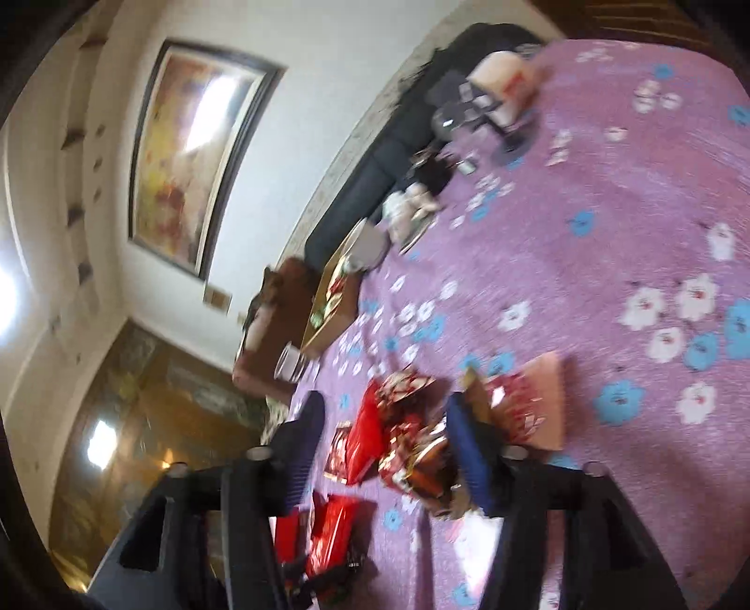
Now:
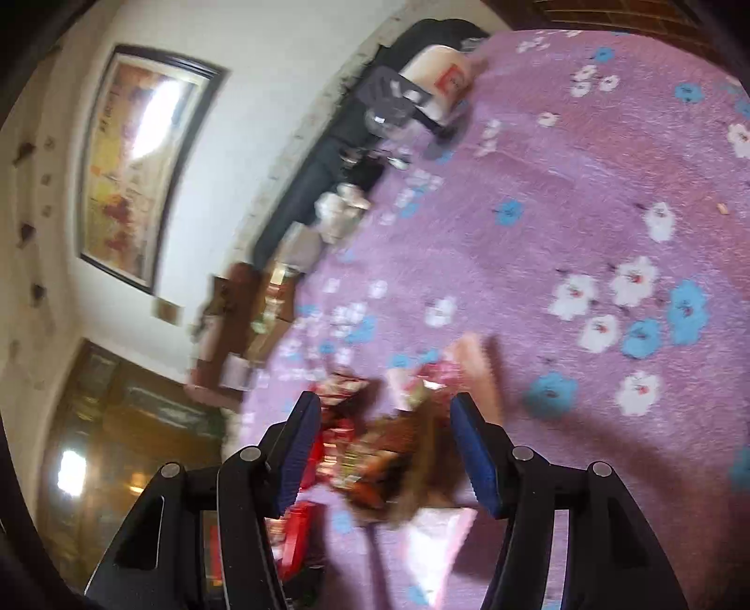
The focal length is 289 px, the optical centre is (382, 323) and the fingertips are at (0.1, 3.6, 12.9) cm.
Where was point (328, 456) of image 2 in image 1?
[391, 451]
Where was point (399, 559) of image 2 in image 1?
[448, 558]
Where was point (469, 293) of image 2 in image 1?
[543, 299]
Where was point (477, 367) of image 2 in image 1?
[548, 371]
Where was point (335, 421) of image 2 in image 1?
[401, 417]
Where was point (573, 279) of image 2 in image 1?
[642, 291]
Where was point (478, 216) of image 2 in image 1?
[550, 223]
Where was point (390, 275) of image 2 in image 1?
[460, 277]
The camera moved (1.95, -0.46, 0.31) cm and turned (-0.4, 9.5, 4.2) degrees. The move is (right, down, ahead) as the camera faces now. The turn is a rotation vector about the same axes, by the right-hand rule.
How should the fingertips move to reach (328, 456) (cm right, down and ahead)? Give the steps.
Same point in image 1: (391, 451)
Lens distortion: too large to triangulate
Depth by eye ≈ 20.0 cm
Right of the camera ≈ -4.1 cm
Down from the camera ≈ 10.1 cm
Offset = (right, down, depth) - fingertips = (-4.1, 10.1, 20.0) - (0.1, 3.6, 12.9) = (-4.2, 6.5, 7.1) cm
Is that point where the fingertips would close? no
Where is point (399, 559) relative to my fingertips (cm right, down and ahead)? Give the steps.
Same point in image 1: (448, 558)
Lens distortion: too large to triangulate
Depth by eye ≈ 13.8 cm
Right of the camera ≈ 1.0 cm
Down from the camera ≈ 15.0 cm
Offset = (right, down, depth) - fingertips = (1.0, 15.0, 13.8) - (0.1, 3.6, 12.9) = (0.9, 11.4, 0.9) cm
Is that point where the fingertips would close? no
